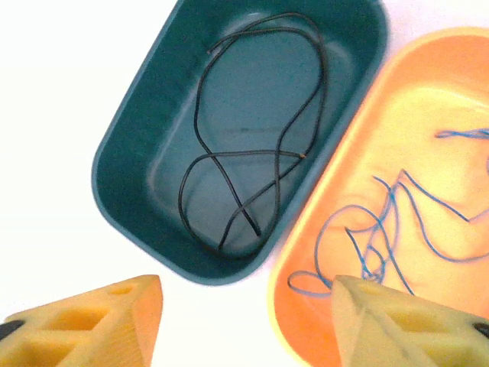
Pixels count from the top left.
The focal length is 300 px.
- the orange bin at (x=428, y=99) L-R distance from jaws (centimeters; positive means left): -14.7
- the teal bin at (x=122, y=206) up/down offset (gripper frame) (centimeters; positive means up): -6.2
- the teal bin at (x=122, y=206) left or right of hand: left
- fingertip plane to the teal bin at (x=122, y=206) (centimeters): 15.2
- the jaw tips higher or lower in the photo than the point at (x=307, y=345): higher
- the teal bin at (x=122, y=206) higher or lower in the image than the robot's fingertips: higher
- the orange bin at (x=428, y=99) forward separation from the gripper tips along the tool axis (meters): 0.179
